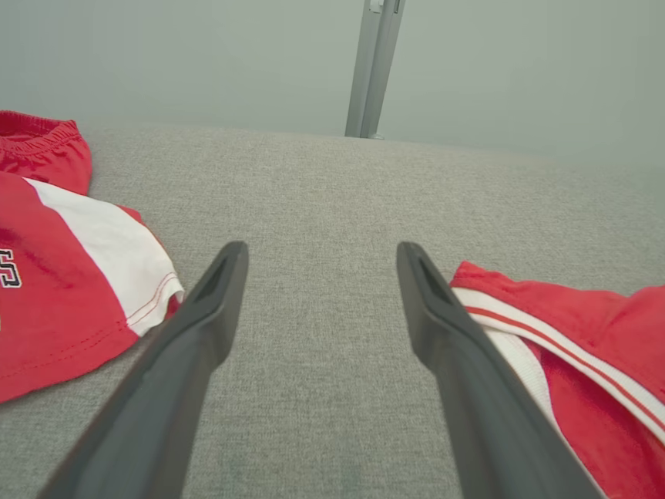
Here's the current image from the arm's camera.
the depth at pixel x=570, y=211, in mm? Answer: about 342 millimetres
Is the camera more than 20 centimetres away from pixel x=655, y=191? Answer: yes
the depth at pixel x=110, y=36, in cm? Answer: about 60.0 centimetres
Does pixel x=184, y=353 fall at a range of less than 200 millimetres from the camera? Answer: yes
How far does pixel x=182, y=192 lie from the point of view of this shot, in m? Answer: about 0.286 metres
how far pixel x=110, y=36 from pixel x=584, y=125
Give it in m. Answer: about 0.957 metres
